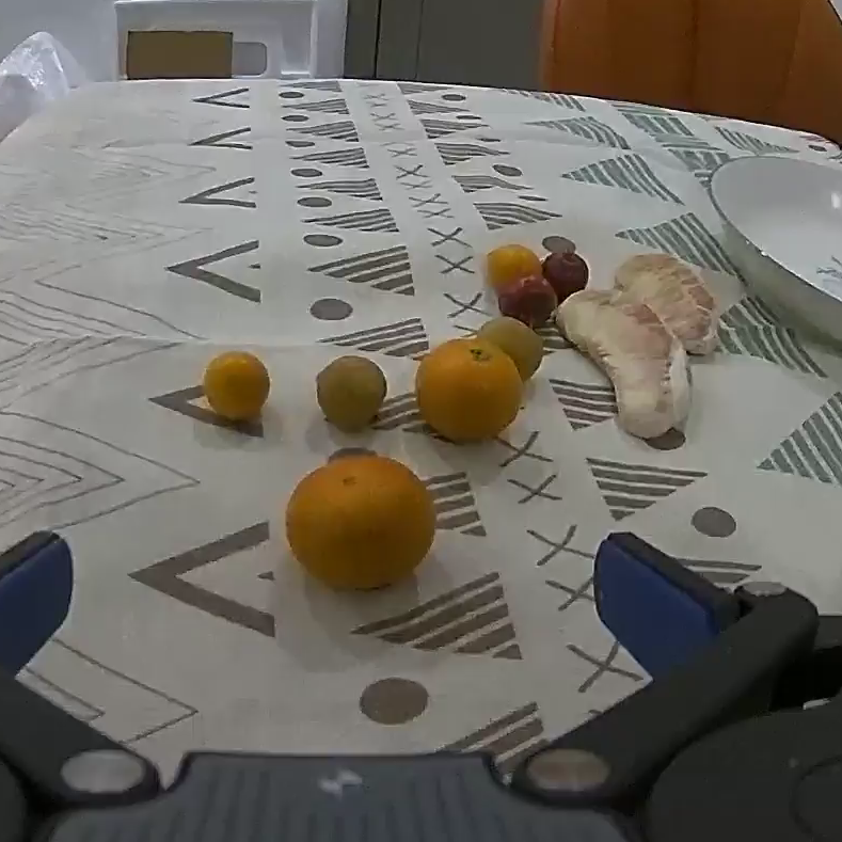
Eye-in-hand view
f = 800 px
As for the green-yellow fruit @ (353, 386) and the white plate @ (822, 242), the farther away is the white plate.
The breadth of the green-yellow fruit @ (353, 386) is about 2.5 cm.
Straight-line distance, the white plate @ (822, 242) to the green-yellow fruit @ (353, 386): 35.2 cm.
